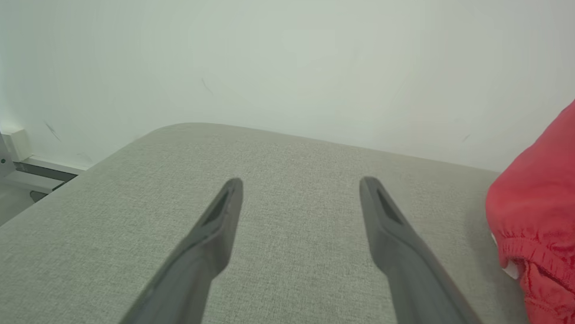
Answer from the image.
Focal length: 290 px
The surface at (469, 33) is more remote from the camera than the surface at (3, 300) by 31.4 cm.
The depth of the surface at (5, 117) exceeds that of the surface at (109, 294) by 58.7 cm.
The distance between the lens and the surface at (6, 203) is 76.7 cm.
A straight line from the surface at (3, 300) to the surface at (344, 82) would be 57.4 cm long.
